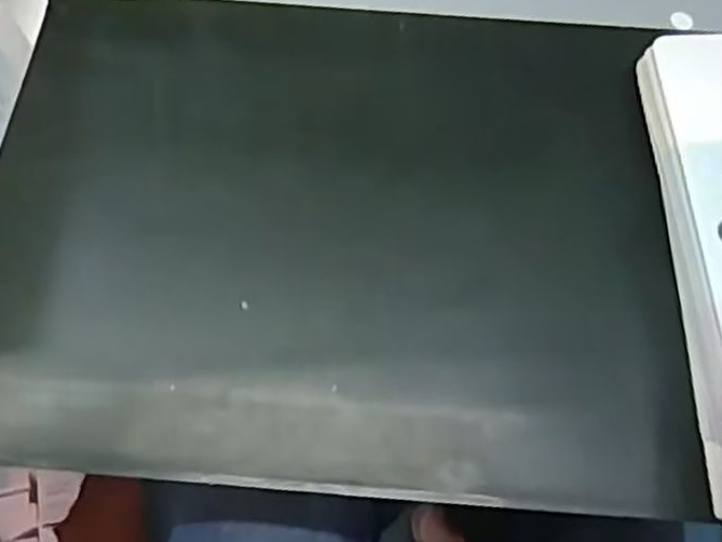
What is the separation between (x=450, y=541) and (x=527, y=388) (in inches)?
27.26

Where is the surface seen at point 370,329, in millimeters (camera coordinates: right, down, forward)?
(4, 32, 445)

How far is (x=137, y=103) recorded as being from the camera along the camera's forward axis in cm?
46.0

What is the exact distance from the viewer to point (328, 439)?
0.403 m

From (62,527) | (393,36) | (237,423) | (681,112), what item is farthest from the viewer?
(62,527)

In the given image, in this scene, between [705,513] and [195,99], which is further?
[195,99]

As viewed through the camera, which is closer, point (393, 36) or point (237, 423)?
point (237, 423)

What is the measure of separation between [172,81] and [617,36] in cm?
28.8

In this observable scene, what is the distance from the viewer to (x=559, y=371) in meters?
0.431

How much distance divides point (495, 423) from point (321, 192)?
0.564ft

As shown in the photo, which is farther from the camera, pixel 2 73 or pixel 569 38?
pixel 569 38

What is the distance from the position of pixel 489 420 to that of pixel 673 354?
109 mm

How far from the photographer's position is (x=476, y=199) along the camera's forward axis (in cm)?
46.9

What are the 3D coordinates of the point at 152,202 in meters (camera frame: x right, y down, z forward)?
(-0.130, -0.044, 0.452)

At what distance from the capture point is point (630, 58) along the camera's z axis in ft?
1.561

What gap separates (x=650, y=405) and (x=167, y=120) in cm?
32.5

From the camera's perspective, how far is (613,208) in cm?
45.7

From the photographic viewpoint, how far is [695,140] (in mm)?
434

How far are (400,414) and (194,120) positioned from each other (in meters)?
0.222

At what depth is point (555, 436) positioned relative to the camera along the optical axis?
0.418m

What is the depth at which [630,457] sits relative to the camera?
0.408 m

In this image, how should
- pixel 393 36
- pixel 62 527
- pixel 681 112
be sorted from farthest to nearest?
pixel 62 527
pixel 393 36
pixel 681 112

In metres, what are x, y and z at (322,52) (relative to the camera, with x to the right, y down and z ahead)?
(-0.027, -0.147, 0.483)
